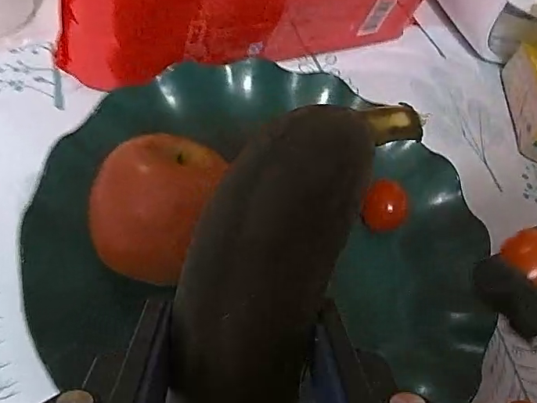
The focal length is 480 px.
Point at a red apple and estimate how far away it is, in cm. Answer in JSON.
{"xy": [150, 206], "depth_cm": 18.8}
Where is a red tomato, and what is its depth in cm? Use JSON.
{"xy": [535, 257], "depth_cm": 14.8}
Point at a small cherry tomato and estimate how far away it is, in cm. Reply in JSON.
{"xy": [385, 206], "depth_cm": 24.9}
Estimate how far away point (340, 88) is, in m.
0.29
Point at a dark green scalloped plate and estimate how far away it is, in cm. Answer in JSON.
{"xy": [416, 288], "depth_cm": 24.5}
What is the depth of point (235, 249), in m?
0.10
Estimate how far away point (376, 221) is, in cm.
25.4
